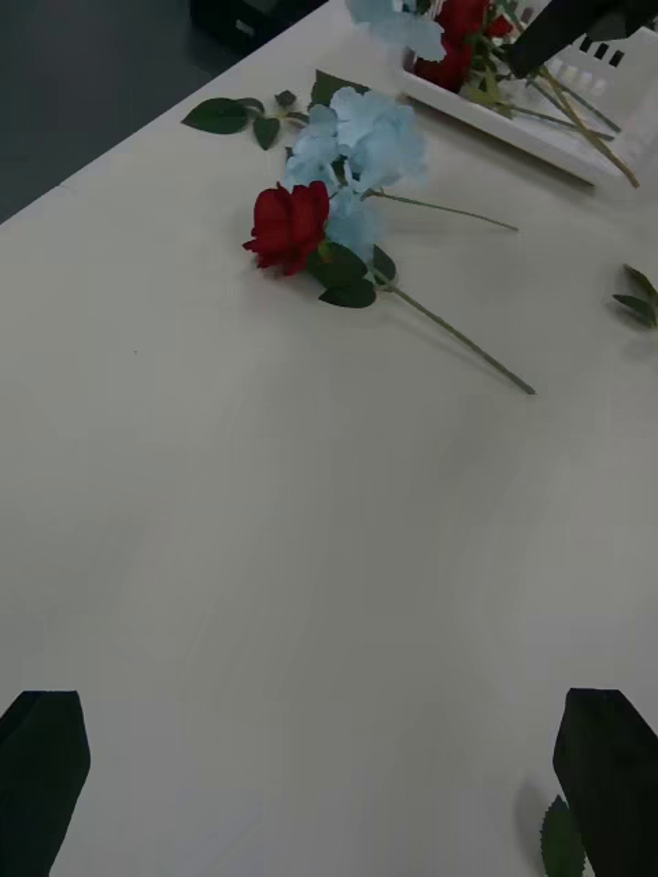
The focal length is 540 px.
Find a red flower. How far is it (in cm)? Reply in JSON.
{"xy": [287, 228], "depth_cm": 46.7}
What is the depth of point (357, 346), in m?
0.498
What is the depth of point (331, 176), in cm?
50.0
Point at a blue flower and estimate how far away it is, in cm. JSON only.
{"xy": [363, 137], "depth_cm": 49.5}
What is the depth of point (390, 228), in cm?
59.3
